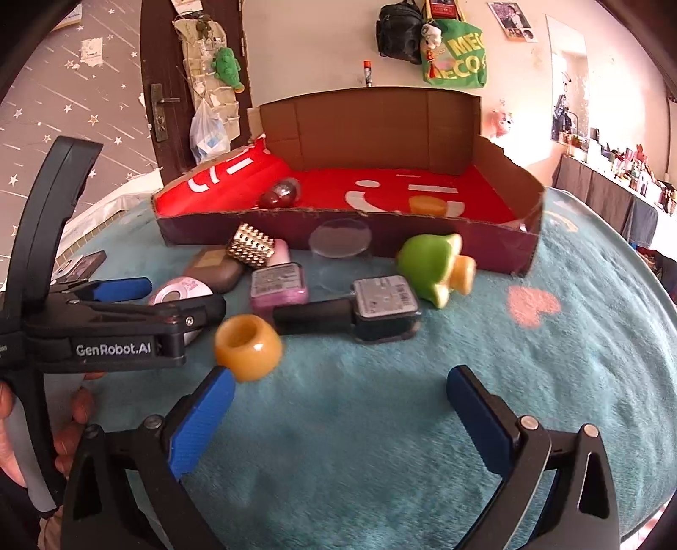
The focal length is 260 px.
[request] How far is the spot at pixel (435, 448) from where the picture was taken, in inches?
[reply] 3.4 in.
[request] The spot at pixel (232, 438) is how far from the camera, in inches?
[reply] 3.8 in.
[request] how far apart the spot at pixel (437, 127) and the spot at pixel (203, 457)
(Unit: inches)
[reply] 17.3 in.
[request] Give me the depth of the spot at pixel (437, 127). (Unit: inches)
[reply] 12.1 in.
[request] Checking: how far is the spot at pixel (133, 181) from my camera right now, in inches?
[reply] 23.1 in.
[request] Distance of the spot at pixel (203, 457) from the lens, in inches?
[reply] 3.5 in.
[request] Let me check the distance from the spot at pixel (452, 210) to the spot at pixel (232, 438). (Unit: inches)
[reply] 10.9 in.
